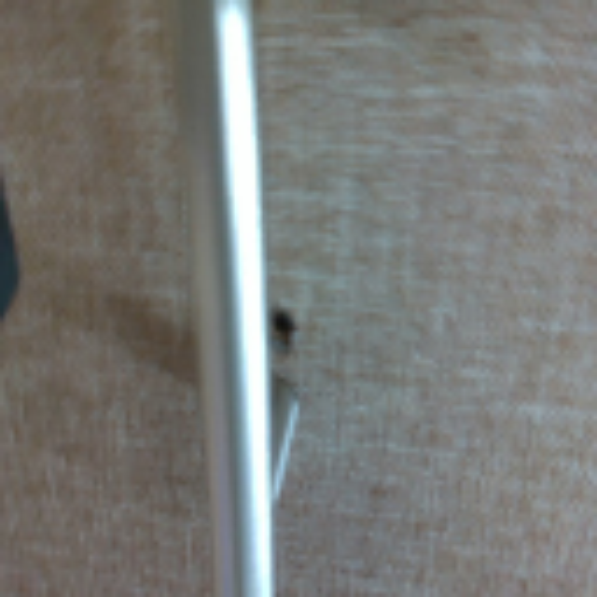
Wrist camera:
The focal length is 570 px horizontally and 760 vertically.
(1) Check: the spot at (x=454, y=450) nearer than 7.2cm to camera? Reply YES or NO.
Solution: NO
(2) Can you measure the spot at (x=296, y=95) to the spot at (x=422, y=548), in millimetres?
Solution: 88mm
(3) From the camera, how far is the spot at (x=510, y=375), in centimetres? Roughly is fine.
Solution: 12cm
